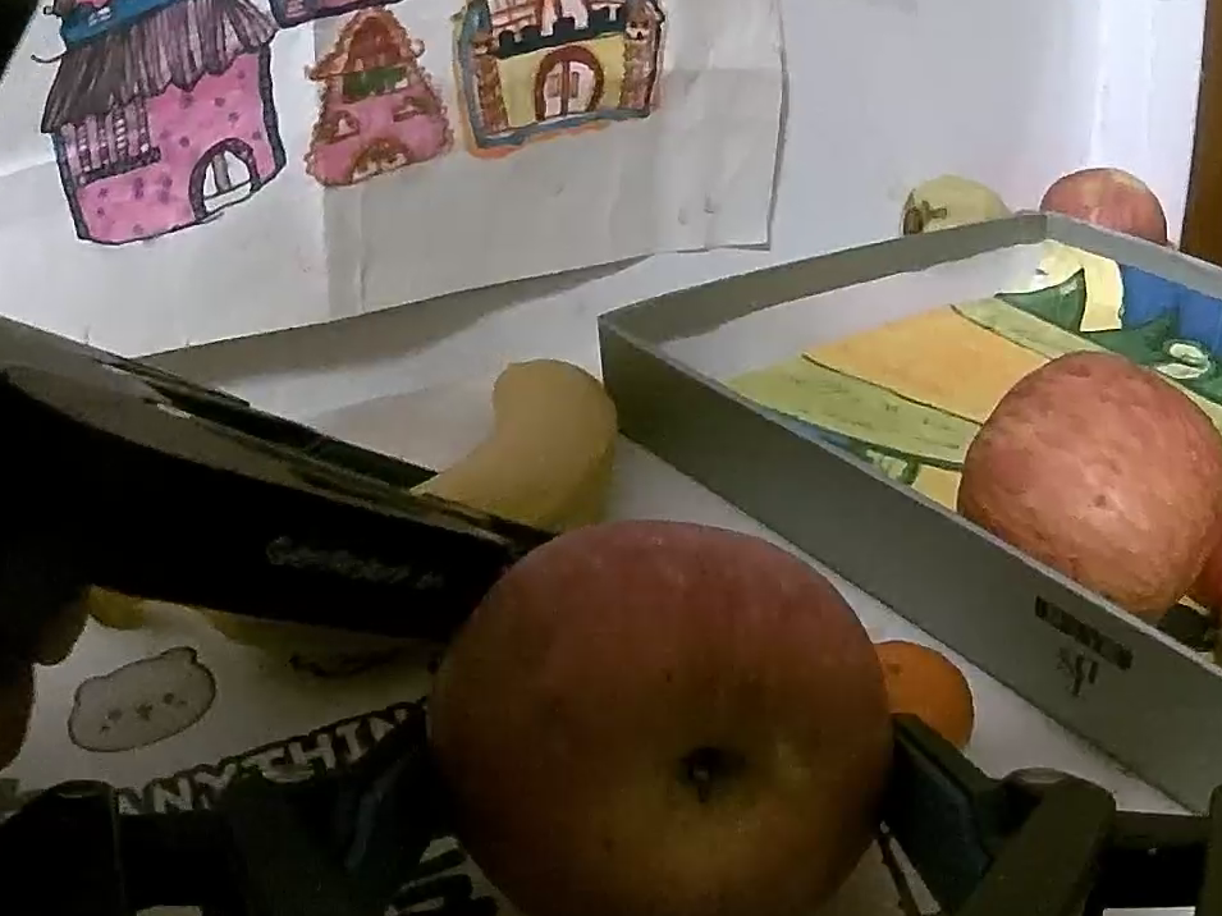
need width of the red apple seen at [658, 720]
Answer in a sentence.
The width of the red apple seen at [658, 720] is 2.2 inches.
Tell me how far into the scene the grey tray seen at [1170, 715] sits, measured from the camera. Answer in a sentence.
Seen from the camera, the grey tray seen at [1170, 715] lies at a depth of 6.3 inches.
Q: distance between the grey tray seen at [1170, 715] and the red apple seen at [658, 720]? Answer in a sentence.
The straight-line distance between the grey tray seen at [1170, 715] and the red apple seen at [658, 720] is 4.3 inches.
What is the depth value of the red apple seen at [658, 720]? Answer in a sentence.
Along the camera's viewing axis, the red apple seen at [658, 720] is 4.2 inches out.
